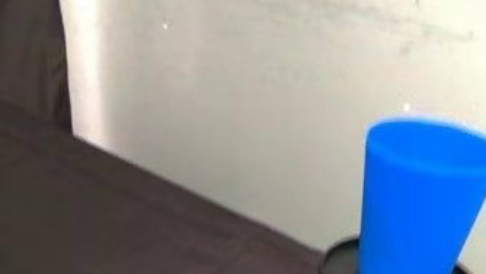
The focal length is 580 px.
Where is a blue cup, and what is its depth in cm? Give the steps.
Pixel: (429, 171)
Edge pixels: (363, 186), (468, 232)
Apparent size = √((468 - 363)² + (232 - 186)²) = 115 px
Physical size ≈ 5.2 cm
Distance from the camera = focal length · physical size / apparent size = 580 · 5.2 / 115 = 26.2 cm
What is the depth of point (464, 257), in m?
0.721
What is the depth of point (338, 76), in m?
0.759
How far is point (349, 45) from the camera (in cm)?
73.5
